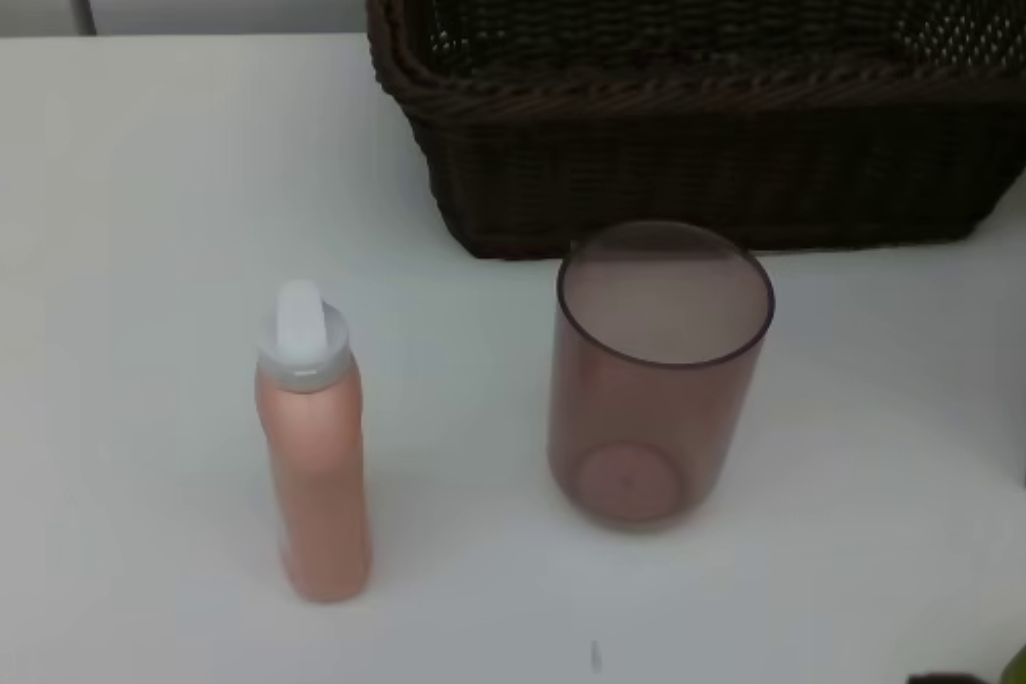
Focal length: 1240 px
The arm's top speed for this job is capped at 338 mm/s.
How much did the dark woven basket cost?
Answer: Can't tell from the photo
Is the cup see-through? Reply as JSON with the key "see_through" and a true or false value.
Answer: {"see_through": true}
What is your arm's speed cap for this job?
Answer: The arm's speed is capped at 338 mm/s.
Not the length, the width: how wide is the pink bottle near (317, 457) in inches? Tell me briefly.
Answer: I'd put it at 1.2 inches.
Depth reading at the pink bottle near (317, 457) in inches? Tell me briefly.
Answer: It's 15.1 inches away.
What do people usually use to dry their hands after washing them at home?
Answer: A towel
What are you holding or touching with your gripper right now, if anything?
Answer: Nothing that can be seen
